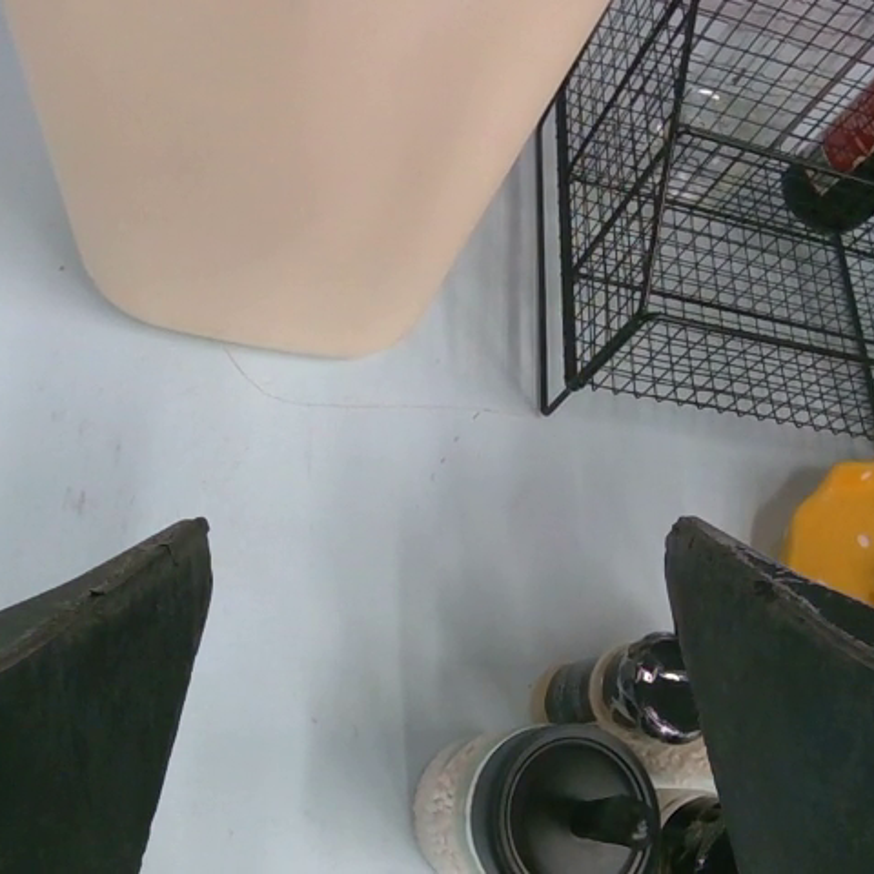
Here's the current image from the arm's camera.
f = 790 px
Left of the end effector or right of it, where's the jars at x=559, y=802? Use a full sentence.

In this image, the jars at x=559, y=802 sits on the gripper's right.

What depth does the camera see the jars at x=559, y=802 at? Use a full sentence.

Measured from the camera, the jars at x=559, y=802 is 10.1 inches away.

